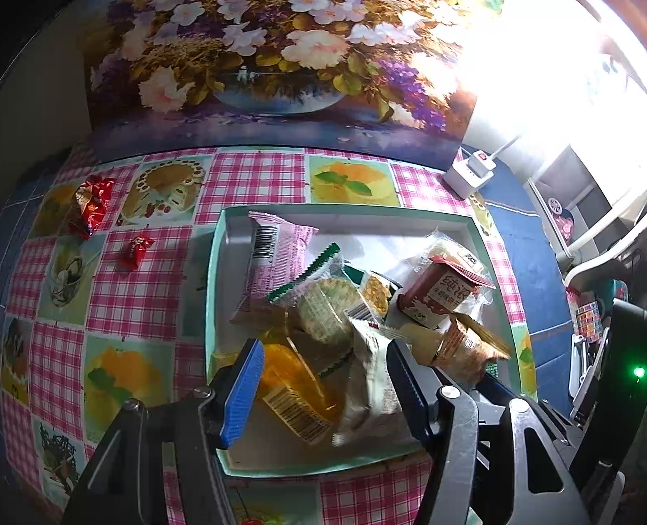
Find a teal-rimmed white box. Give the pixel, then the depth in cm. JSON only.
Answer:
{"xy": [214, 284], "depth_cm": 19.7}

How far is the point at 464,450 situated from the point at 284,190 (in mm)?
288

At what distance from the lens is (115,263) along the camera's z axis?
21.0cm

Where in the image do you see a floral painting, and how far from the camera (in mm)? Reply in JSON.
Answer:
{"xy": [263, 71], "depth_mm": 240}

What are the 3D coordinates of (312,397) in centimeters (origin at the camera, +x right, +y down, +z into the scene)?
(-0.7, 8.4, 14.0)

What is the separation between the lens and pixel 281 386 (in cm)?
14.4

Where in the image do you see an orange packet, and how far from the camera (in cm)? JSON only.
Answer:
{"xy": [292, 387], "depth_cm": 14.3}

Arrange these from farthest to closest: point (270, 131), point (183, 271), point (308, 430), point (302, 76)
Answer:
1. point (270, 131)
2. point (302, 76)
3. point (183, 271)
4. point (308, 430)

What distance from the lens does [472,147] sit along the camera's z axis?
1.439ft

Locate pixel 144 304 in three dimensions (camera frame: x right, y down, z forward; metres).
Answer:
(-0.174, 0.038, 0.197)

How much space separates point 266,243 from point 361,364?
0.120m

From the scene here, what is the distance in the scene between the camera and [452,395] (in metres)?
0.067

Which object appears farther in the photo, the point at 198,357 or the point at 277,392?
the point at 198,357

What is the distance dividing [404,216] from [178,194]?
0.266 meters

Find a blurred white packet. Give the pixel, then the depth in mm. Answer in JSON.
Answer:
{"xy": [370, 379], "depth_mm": 144}

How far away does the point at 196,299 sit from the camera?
0.210 meters

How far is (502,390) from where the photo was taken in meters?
0.137

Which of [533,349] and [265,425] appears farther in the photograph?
[533,349]

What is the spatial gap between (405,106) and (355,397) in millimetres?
345

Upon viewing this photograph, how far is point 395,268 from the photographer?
25.4 cm

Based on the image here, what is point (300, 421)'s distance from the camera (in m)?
0.136
